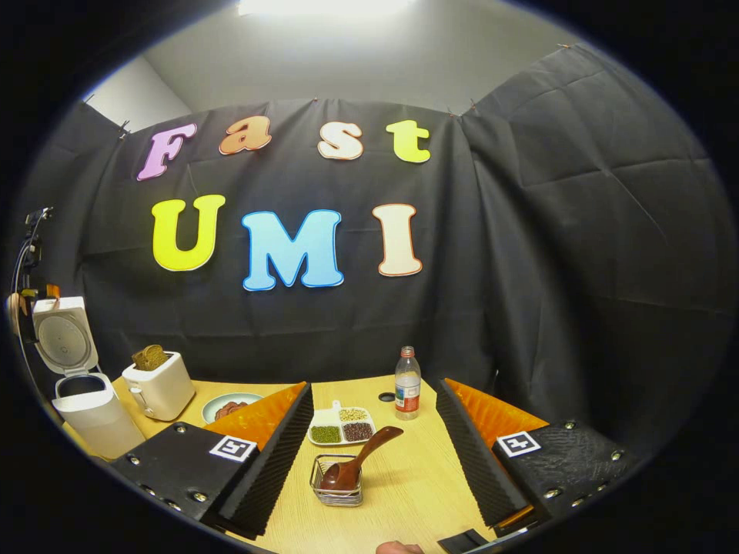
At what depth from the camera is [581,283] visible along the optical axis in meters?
0.505

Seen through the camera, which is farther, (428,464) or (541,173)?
(541,173)

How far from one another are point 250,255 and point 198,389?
1.787 ft

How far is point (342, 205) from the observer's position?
0.851 m

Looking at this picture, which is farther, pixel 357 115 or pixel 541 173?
pixel 357 115

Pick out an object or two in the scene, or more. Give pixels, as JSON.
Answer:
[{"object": "table", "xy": [409, 492]}, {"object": "wire chopstick holder", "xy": [337, 483]}, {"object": "wooden spoon", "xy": [359, 462]}]

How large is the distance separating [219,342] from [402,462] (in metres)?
0.718

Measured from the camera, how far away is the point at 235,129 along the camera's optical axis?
758 mm

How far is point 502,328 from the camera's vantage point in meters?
0.705

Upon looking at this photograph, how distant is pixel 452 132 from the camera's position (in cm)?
95.6

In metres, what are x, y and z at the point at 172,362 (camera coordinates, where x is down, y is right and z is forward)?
(0.253, -0.526, 0.463)

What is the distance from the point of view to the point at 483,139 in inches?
34.60

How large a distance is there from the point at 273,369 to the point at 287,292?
31.8 centimetres

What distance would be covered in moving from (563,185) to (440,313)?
0.680 meters

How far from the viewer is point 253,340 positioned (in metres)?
0.753

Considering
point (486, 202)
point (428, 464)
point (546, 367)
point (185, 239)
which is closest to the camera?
point (428, 464)

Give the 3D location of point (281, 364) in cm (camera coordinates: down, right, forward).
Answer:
(34.2, -30.7, 77.0)

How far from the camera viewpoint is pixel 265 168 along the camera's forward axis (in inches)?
31.13
